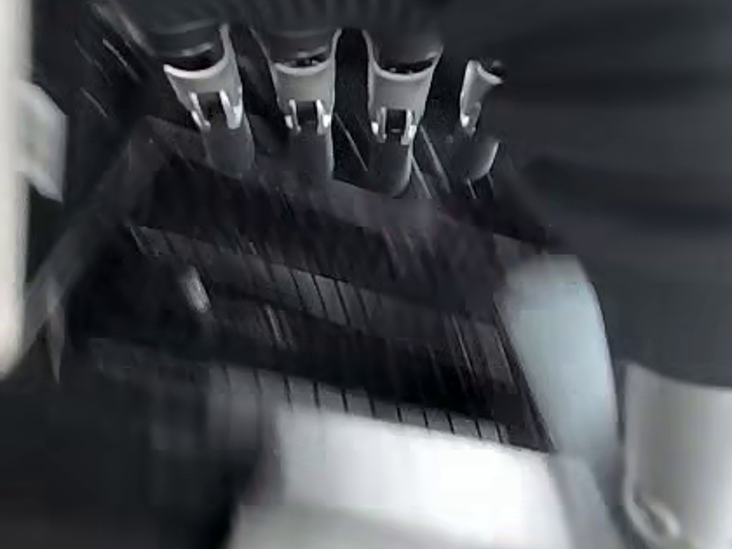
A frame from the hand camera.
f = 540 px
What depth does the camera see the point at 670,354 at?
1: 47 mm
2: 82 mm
2: 82 mm
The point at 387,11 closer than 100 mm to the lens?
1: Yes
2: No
1: Yes
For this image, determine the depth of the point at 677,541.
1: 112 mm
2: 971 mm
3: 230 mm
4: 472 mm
1: 112 mm
